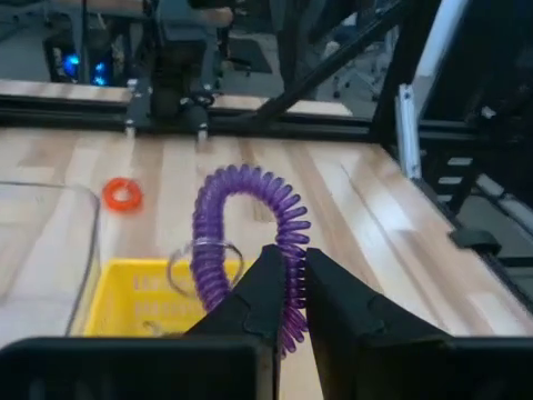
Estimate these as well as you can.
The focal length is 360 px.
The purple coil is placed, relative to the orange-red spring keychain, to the right in this shot.
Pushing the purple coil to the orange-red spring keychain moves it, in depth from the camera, farther
